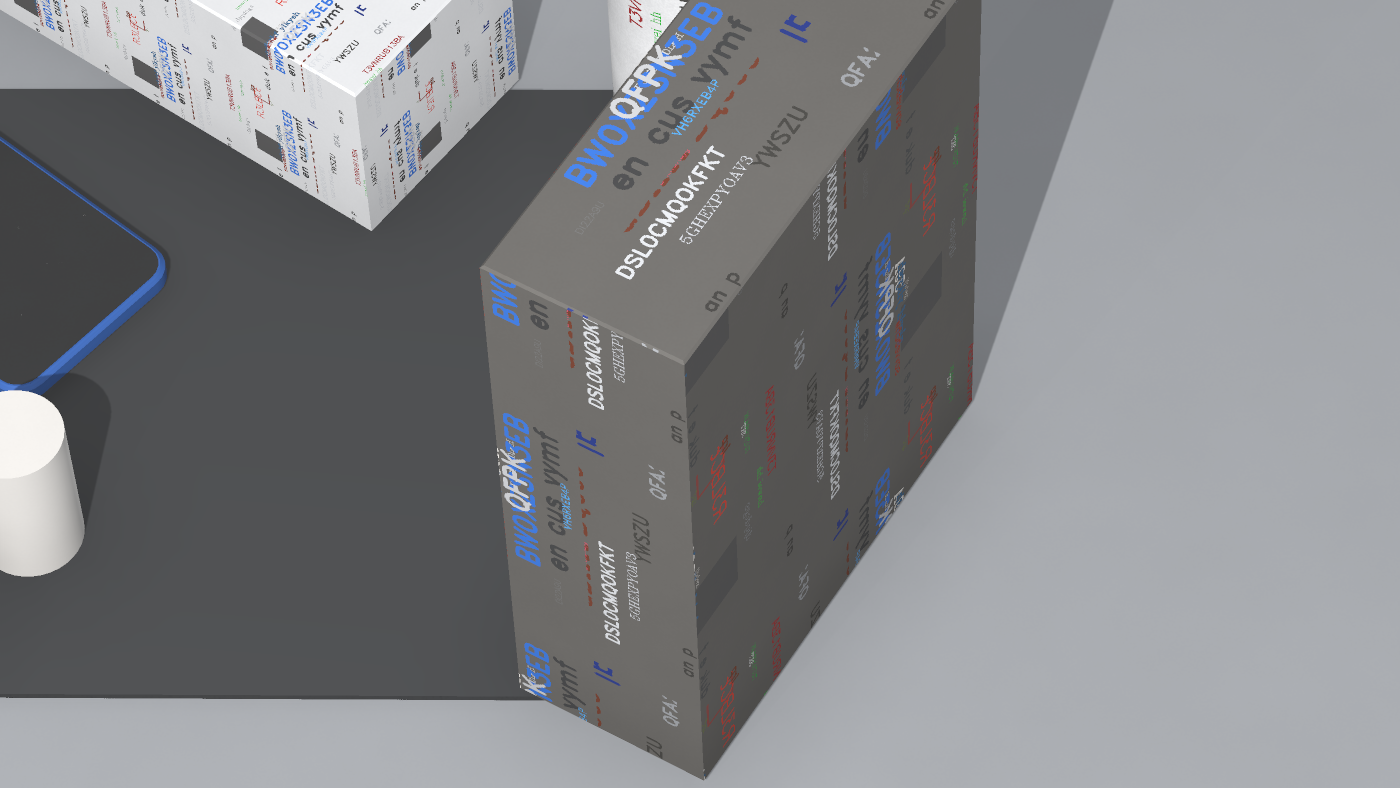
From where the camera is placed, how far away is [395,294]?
176.3 cm

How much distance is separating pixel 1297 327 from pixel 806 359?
239 mm

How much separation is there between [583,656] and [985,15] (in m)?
0.306

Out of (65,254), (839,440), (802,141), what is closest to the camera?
(802,141)

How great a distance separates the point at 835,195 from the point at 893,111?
0.032 meters

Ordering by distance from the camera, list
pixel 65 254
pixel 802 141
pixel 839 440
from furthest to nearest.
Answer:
pixel 65 254, pixel 839 440, pixel 802 141

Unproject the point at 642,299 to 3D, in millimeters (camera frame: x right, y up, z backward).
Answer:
(-15, 25, -1494)

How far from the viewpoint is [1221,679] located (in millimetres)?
1673

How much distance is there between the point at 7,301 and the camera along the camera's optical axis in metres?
1.755

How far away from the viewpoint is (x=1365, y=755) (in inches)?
65.18

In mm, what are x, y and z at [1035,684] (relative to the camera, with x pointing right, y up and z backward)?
(101, -88, -1673)

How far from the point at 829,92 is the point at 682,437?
106 millimetres

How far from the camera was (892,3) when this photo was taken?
61.10 inches

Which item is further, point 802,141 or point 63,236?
point 63,236

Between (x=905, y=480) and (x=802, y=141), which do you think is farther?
(x=905, y=480)

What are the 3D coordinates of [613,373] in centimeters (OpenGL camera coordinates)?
(-2.3, 0.6, -150.5)

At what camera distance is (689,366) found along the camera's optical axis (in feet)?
4.874

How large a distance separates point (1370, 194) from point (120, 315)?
1.316 feet

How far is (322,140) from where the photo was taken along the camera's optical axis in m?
1.755

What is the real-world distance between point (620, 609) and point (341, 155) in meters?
0.224

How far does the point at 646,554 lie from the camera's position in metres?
1.570

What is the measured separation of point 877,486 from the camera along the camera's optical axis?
5.518ft

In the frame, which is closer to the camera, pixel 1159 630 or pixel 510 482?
pixel 510 482
